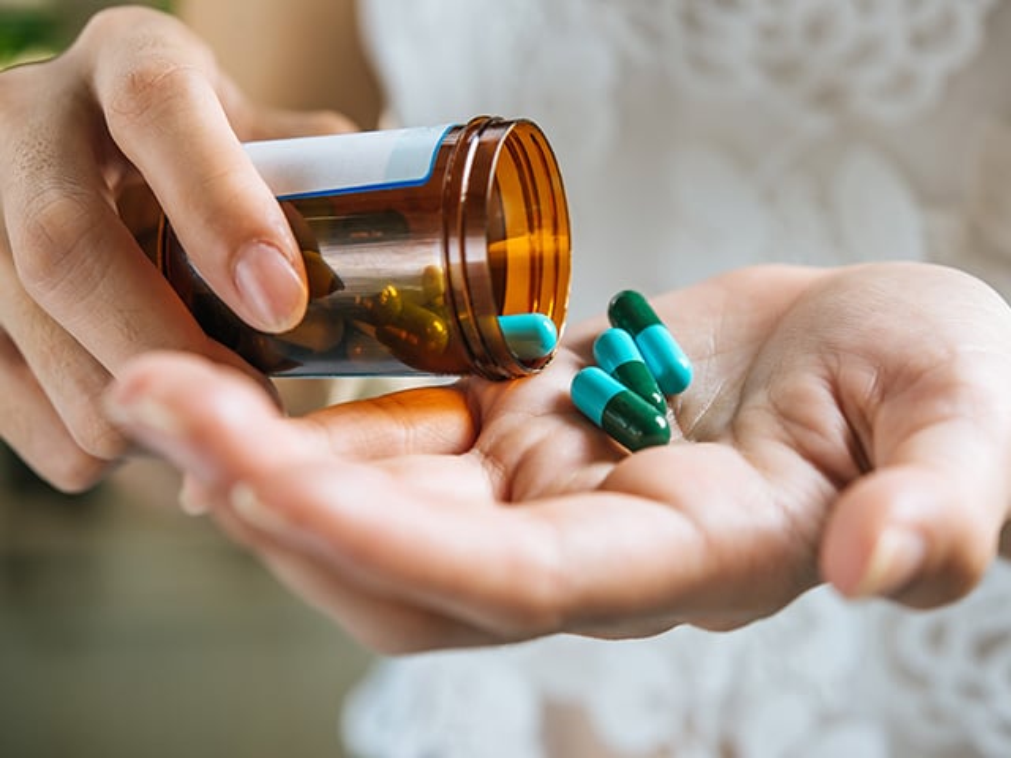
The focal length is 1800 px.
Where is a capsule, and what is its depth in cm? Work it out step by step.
Position in the image: (651, 341)
Edges: (618, 292), (684, 389)
Span in the image = √((684 − 618)² + (389 − 292)²) = 117 px
Physical span ≈ 2.1 cm
Distance = focal length × physical span ÷ span in the image = 1800 × 2.1 ÷ 117 = 32.3 cm
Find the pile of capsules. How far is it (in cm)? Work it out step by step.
Position in the image: (632, 375)
Edges: (627, 447), (637, 292)
Span in the image = √((637 − 627)² + (447 − 292)²) = 155 px
Physical span ≈ 2.8 cm
Distance = focal length × physical span ÷ span in the image = 1800 × 2.8 ÷ 155 = 32.5 cm
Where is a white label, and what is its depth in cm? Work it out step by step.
Position in the image: (348, 161)
Edges: (256, 169), (436, 152)
Span in the image = √((436 − 256)² + (169 − 152)²) = 181 px
Physical span ≈ 3.0 cm
Distance = focal length × physical span ÷ span in the image = 1800 × 3.0 ÷ 181 = 29.8 cm
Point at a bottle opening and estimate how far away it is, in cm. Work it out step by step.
Position in the image: (514, 242)
Edges: (507, 375), (520, 122)
Span in the image = √((520 − 507)² + (375 − 122)²) = 253 px
Physical span ≈ 4.5 cm
Distance = focal length × physical span ÷ span in the image = 1800 × 4.5 ÷ 253 = 32.0 cm
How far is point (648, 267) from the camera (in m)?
0.41
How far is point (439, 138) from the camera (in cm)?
30.3
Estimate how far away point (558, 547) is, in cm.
23.6
